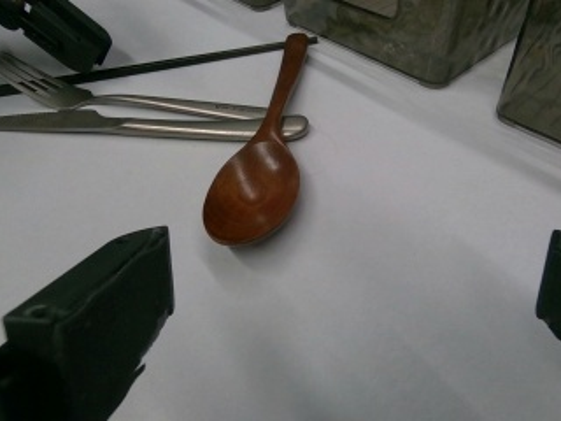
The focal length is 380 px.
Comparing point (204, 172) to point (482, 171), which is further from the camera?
point (204, 172)

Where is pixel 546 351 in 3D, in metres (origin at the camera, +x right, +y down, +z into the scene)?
(0.088, 0.047, 0.117)

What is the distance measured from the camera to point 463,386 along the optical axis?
0.116 metres

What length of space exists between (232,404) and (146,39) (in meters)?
0.290

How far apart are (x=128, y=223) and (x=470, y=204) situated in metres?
0.157

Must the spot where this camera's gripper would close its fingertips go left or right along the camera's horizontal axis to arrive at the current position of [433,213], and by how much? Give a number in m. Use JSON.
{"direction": "right", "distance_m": 0.048}

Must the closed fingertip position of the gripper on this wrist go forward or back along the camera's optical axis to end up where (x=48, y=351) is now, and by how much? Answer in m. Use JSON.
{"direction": "back", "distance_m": 0.059}

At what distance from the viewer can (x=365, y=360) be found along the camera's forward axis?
0.416 ft

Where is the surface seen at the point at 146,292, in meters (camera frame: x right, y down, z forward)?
(-0.024, 0.015, 0.070)

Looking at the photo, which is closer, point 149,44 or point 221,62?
point 221,62

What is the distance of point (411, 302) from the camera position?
0.449 ft

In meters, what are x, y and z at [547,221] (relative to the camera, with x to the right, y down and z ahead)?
(0.111, 0.005, 0.148)

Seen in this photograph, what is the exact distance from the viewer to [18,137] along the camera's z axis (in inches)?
9.75

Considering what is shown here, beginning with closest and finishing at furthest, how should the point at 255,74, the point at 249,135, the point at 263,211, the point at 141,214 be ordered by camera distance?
the point at 263,211, the point at 141,214, the point at 249,135, the point at 255,74

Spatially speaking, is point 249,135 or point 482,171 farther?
point 249,135

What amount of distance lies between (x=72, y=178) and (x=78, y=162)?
1.3 cm

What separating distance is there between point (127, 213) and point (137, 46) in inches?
7.10

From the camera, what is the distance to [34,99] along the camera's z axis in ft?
0.883

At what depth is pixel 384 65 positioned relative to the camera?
241mm

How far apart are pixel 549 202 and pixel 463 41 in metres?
0.107

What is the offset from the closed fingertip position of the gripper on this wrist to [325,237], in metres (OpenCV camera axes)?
(0.000, 0.005, 0.051)

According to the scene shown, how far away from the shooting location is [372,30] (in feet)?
0.761

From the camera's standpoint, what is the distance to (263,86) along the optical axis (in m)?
0.245

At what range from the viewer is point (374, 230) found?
16.0 cm

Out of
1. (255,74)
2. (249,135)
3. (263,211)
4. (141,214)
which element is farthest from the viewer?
(255,74)

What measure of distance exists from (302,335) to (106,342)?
86 mm

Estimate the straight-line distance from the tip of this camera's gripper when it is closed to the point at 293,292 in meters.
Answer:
0.047
